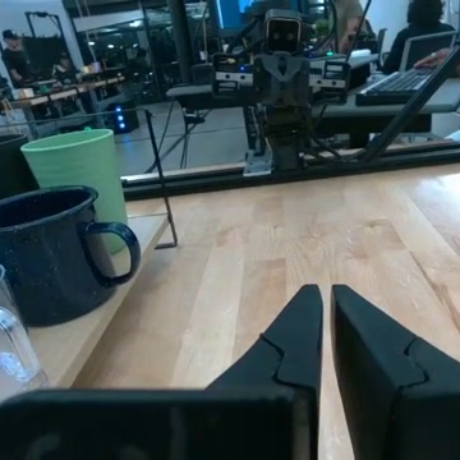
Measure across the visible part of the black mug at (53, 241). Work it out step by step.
True span ≈ 12.2 cm
Edges: (21, 195), (99, 306)
Span in the image = √((99 − 21)² + (306 − 195)²) = 136 px
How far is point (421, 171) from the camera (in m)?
0.71
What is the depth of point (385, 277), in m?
0.42
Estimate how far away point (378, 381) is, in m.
0.07
